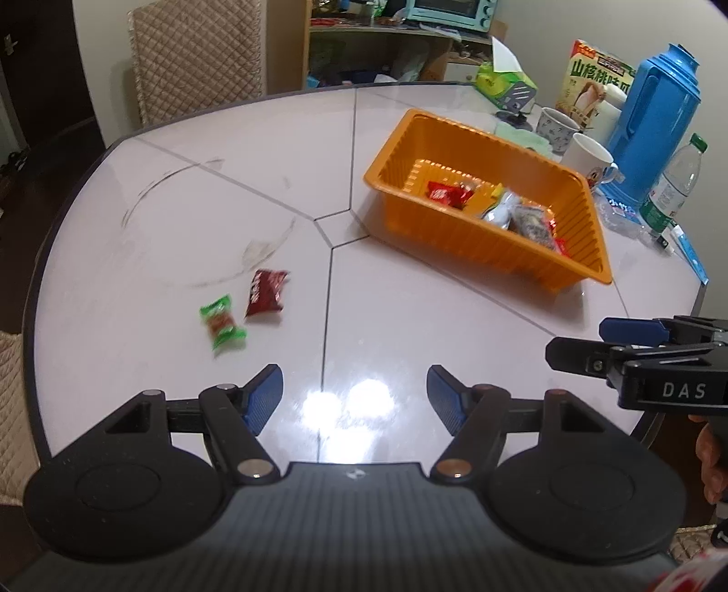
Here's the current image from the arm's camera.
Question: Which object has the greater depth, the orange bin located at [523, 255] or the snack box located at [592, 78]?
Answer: The snack box.

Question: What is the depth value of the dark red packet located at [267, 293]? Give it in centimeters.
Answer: Approx. 28.3 cm.

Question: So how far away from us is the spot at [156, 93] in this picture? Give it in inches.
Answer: Approx. 32.3 in.

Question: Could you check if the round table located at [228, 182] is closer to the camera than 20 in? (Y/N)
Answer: Y.

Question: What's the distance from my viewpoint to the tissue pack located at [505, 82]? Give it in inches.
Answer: Approx. 23.7 in.

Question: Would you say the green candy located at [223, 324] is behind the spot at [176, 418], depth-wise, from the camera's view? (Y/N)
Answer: Y.

